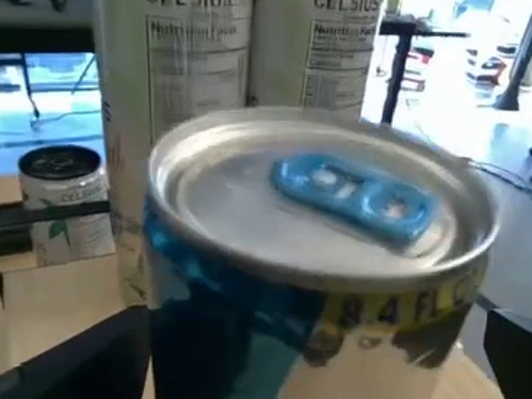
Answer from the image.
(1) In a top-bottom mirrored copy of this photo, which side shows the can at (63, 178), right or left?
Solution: left
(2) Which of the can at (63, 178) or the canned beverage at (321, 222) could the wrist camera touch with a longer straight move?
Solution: the can
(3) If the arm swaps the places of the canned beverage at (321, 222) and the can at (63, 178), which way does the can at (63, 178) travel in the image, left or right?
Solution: right
